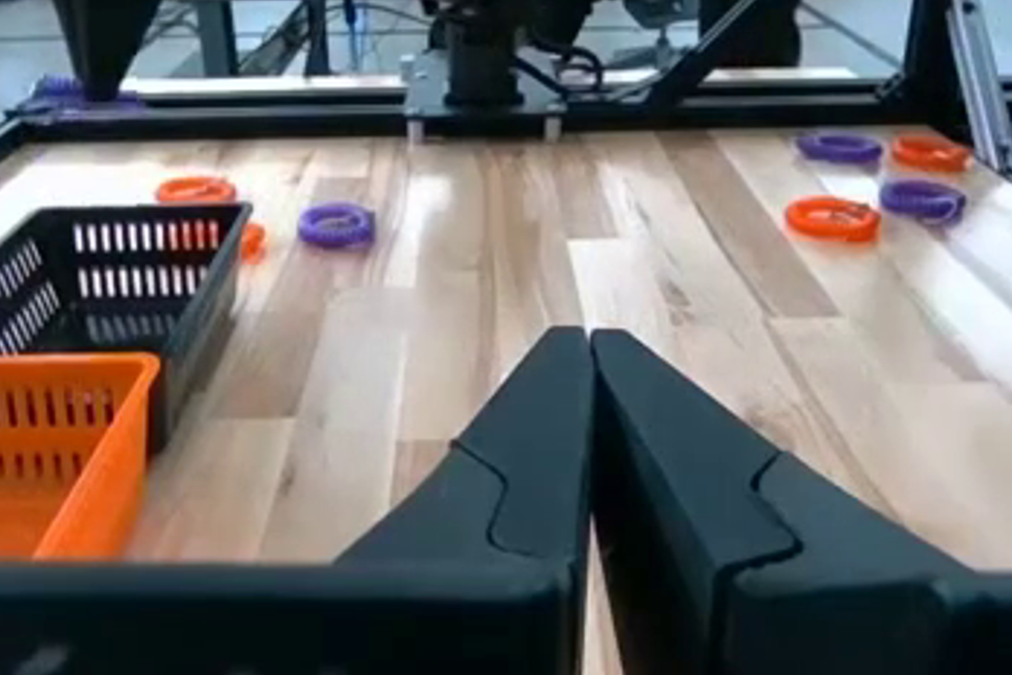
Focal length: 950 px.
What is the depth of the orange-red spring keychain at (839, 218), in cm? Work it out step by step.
True size: about 5.6 cm
Edge pixels: (786, 218), (879, 218)
Apparent size = 879 - 786 = 93 px
Depth = focal length * true size / apparent size = 950 * 5.6 / 93 = 57.2 cm
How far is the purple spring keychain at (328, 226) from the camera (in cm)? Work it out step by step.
True size: about 4.5 cm
Edge pixels: (300, 226), (373, 226)
Apparent size = 373 - 300 = 73 px
Depth = focal length * true size / apparent size = 950 * 4.5 / 73 = 58.6 cm
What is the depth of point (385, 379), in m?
0.431
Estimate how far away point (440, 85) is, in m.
0.779
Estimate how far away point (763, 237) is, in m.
0.571
